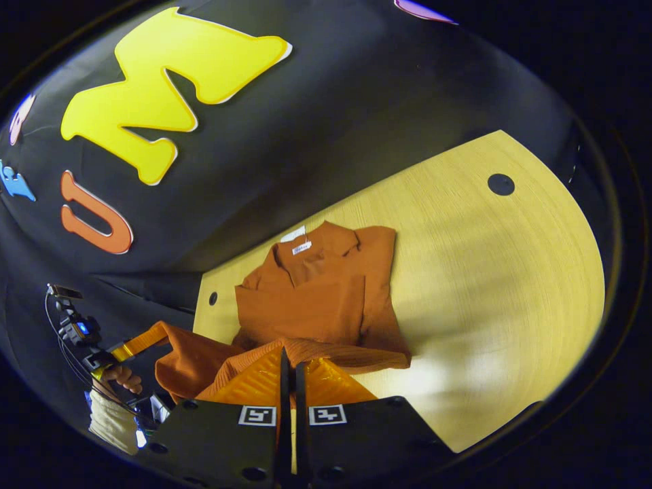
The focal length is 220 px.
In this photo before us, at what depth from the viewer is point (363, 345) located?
31.4cm

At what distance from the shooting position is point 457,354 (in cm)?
23.5

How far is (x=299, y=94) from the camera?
0.233 m

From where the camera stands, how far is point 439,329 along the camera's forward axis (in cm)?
27.3

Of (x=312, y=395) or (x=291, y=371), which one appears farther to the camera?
(x=291, y=371)

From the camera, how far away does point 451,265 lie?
31.2 centimetres

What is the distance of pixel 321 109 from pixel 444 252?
31.6 cm

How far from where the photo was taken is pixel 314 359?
0.384 feet

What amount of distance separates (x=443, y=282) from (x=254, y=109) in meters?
0.404

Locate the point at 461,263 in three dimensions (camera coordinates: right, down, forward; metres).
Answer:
(0.220, 0.033, 0.303)

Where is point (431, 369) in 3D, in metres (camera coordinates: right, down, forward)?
(0.165, 0.201, 0.244)

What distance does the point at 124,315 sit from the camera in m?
0.570

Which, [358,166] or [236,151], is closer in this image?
[236,151]

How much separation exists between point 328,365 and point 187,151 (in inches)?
14.61

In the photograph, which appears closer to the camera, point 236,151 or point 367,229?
point 236,151

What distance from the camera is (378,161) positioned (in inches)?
15.34

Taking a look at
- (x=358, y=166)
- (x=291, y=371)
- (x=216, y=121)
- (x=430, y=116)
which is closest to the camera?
(x=291, y=371)

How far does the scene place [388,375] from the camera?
0.899ft

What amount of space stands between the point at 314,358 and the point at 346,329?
0.775ft

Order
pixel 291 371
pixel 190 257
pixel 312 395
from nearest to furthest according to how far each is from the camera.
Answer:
pixel 312 395, pixel 291 371, pixel 190 257

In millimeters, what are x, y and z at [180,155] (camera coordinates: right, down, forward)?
(-230, -171, 271)

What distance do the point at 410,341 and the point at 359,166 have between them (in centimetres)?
35.7

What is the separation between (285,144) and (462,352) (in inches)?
17.55
